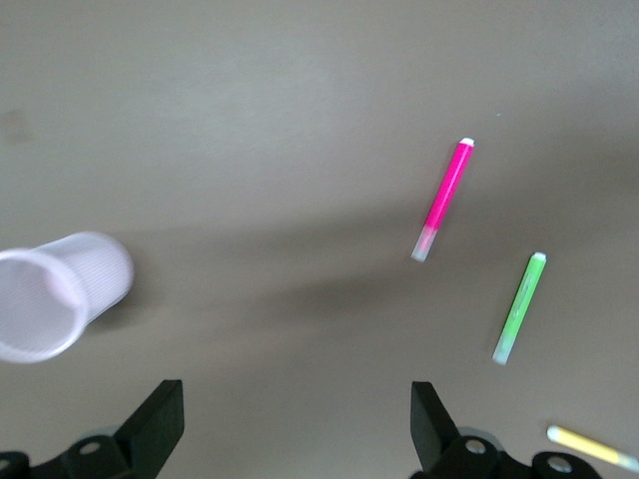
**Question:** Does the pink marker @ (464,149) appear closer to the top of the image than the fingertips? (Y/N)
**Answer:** Y

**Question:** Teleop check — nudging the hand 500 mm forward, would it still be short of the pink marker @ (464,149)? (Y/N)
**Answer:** N

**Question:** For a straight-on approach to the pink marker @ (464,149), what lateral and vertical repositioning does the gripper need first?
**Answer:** Right 153 mm, up 137 mm

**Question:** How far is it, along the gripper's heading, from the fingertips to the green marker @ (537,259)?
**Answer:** 257 mm

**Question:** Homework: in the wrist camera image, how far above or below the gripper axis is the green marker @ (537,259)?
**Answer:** Up 22 mm

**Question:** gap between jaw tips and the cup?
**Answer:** 306 mm

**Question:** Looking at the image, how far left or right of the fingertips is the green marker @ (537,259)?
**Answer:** Right 244 mm

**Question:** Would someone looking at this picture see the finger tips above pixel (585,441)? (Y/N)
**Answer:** Y

